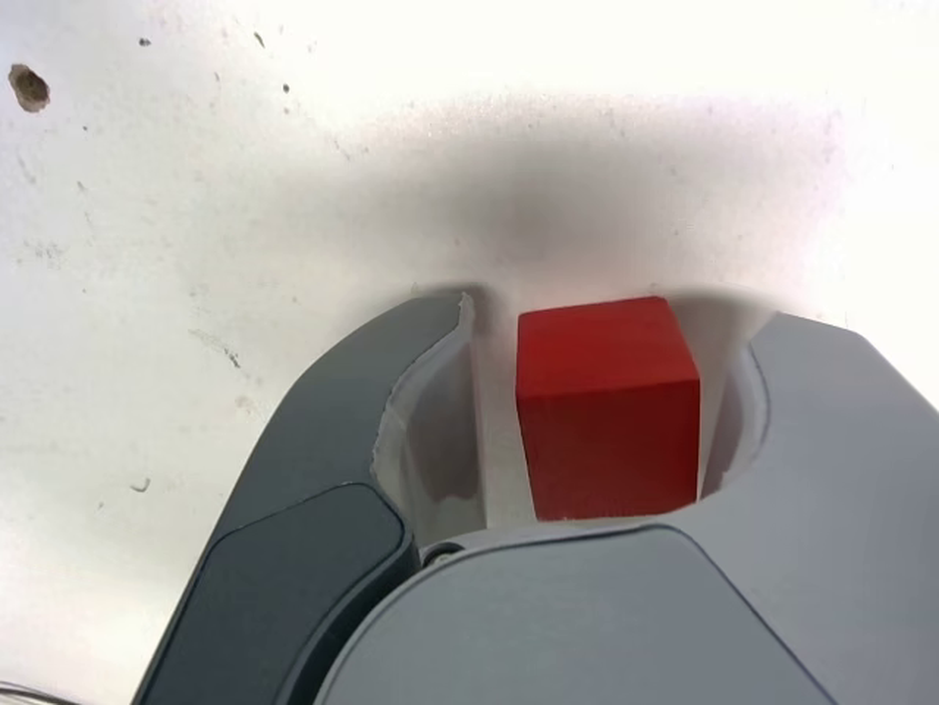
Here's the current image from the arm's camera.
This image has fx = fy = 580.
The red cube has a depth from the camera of 5 inches.
